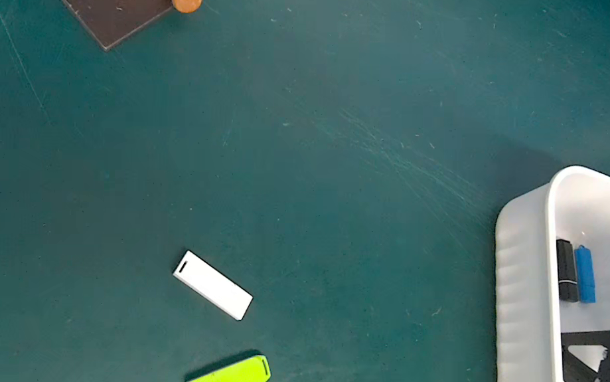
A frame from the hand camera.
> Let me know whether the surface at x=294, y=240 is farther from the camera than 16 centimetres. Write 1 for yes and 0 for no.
1
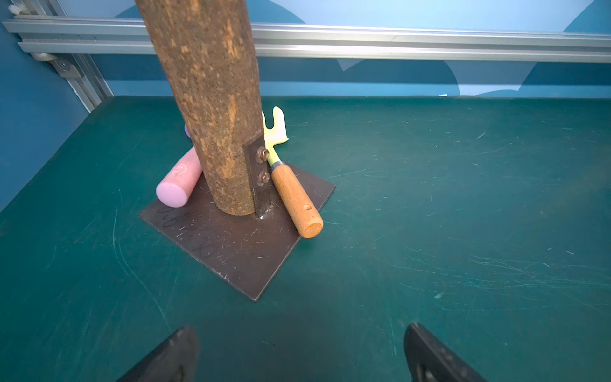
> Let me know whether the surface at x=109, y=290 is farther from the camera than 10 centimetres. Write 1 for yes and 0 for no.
1
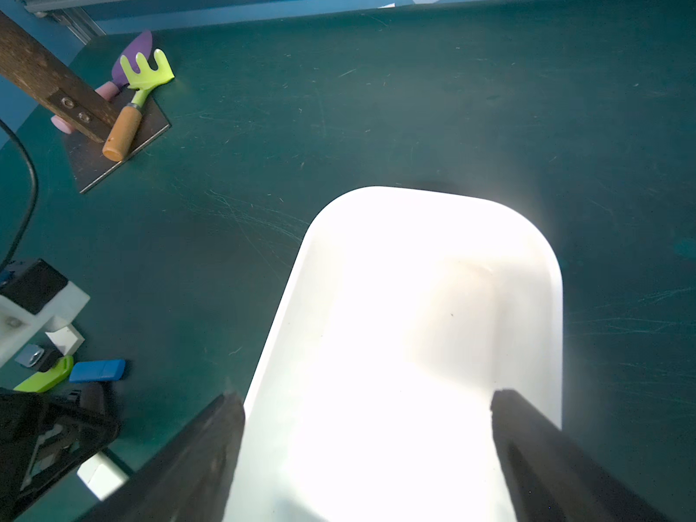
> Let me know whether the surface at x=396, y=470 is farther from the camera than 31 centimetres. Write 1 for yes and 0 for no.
0
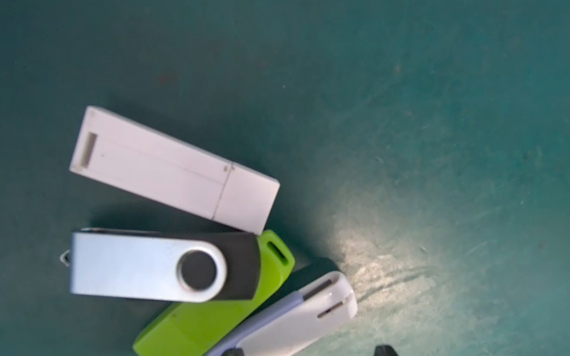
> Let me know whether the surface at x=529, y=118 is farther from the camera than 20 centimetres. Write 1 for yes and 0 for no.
0
